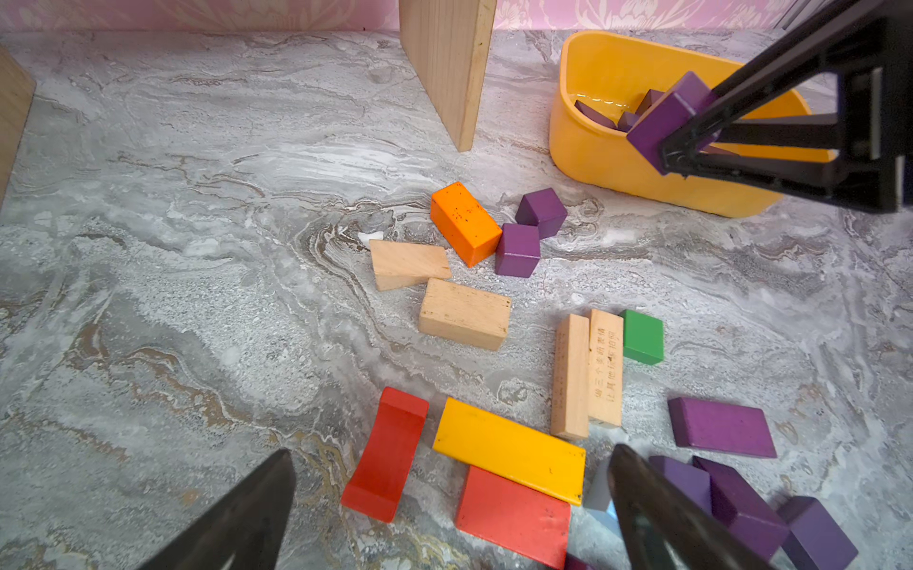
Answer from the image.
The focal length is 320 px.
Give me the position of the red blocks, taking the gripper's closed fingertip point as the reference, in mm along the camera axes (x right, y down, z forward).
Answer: 34, 71, 83
